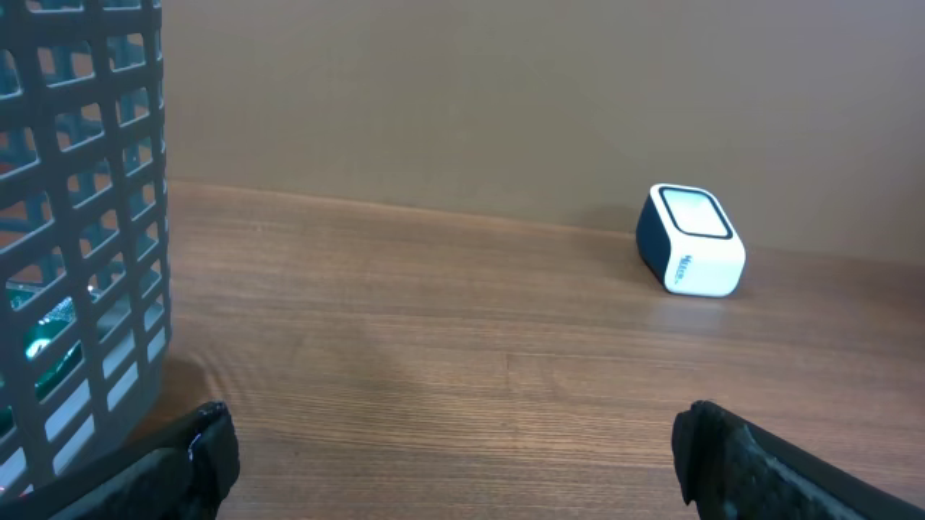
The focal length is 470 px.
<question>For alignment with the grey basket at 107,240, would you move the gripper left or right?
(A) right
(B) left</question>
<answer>(B)</answer>
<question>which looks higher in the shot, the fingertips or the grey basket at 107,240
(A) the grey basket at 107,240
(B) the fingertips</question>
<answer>(A)</answer>
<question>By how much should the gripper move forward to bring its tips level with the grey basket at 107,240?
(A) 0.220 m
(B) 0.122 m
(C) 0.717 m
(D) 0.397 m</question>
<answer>(B)</answer>
